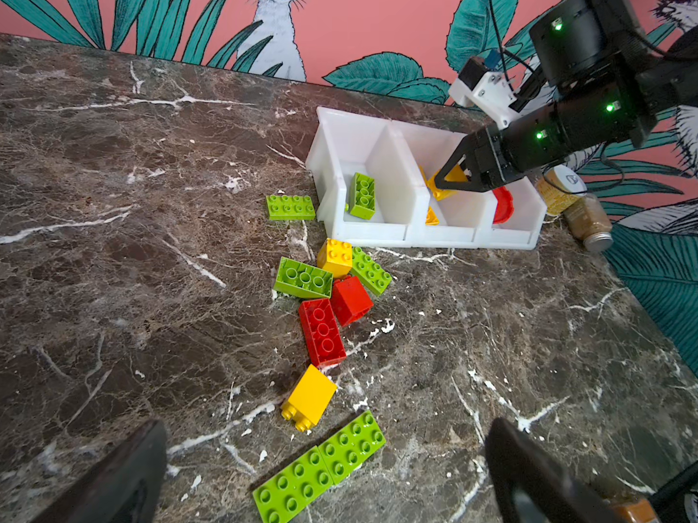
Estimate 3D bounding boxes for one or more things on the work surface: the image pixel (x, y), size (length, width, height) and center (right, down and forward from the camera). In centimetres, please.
- red toy brick: [350, 300]; [4.3, 3.6, 3.1]; [-0.2, 4.5, 38.0] cm

